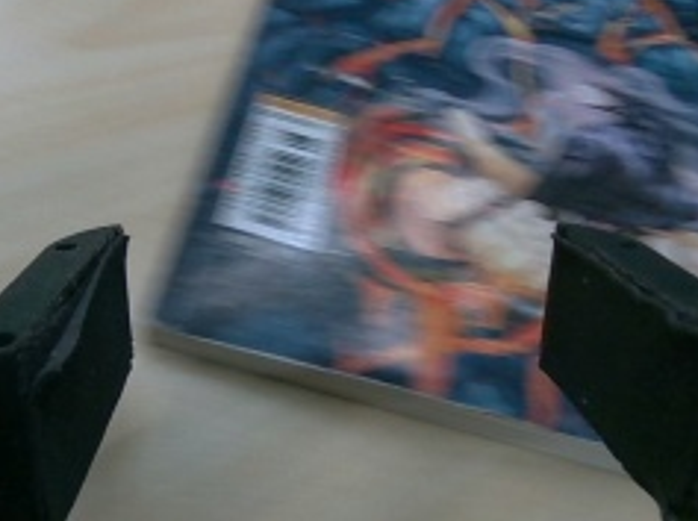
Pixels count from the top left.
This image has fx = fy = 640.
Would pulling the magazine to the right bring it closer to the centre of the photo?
no
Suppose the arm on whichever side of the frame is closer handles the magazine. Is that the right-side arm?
yes
